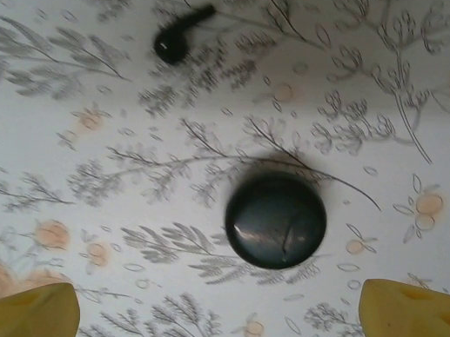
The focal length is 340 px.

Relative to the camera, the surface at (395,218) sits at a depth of 176 millimetres.
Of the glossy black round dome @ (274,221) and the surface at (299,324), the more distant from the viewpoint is the surface at (299,324).
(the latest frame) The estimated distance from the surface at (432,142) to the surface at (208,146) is 109 millimetres.
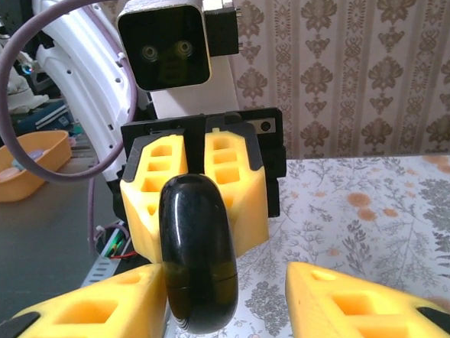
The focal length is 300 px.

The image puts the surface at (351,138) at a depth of 715 millimetres.
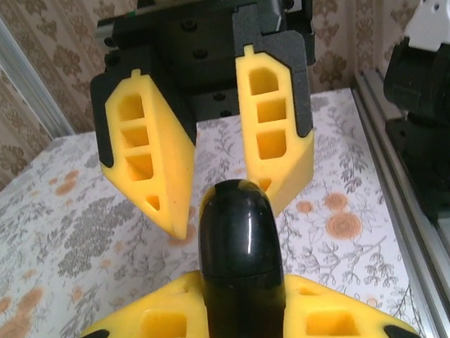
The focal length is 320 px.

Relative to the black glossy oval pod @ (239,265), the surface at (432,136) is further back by 287 millimetres.
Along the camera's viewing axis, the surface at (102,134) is 127 millimetres out.
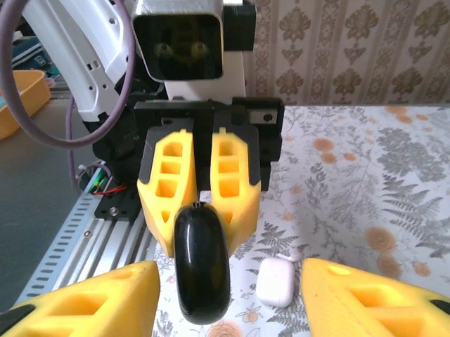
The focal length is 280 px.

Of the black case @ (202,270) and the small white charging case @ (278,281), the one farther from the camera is the small white charging case.
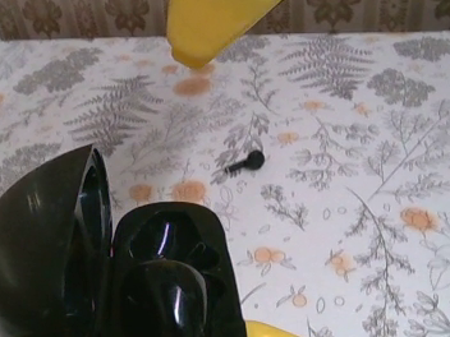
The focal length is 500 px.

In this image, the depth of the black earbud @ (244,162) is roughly 410 millimetres.
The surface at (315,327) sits 287 millimetres from the camera.
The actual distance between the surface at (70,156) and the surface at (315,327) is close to 236 millimetres.
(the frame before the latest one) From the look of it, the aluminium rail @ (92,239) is 417 millimetres from the camera.
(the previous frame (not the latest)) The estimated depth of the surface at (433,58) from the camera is 626 millimetres.
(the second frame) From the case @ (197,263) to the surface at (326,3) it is 633 millimetres.
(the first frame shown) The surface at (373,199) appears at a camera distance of 174 millimetres.
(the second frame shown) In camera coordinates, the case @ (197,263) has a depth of 81 millimetres.
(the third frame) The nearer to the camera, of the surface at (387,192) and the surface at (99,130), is the surface at (99,130).
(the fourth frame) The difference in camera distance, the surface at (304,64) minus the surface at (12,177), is 127 millimetres.
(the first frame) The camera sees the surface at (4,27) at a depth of 159 millimetres.
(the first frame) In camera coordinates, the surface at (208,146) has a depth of 170 millimetres.
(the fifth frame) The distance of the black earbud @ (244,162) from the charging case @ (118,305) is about 340 millimetres.
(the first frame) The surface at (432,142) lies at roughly 166 millimetres from the camera.
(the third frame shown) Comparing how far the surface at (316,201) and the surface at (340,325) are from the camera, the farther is the surface at (316,201).
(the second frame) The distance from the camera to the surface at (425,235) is 451 millimetres.
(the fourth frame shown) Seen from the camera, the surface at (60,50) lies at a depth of 328 millimetres.
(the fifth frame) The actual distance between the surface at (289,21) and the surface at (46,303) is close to 653 millimetres.
